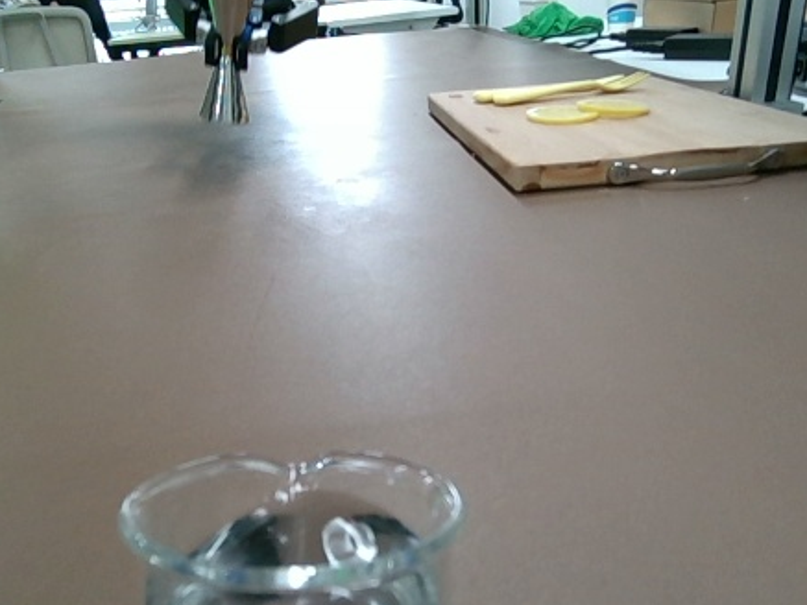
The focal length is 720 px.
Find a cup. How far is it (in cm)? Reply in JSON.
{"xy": [296, 578], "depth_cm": 11.8}
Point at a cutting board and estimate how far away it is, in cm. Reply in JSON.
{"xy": [693, 126], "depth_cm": 51.9}
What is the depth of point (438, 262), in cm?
36.1
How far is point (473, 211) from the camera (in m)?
0.433
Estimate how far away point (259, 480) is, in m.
0.180
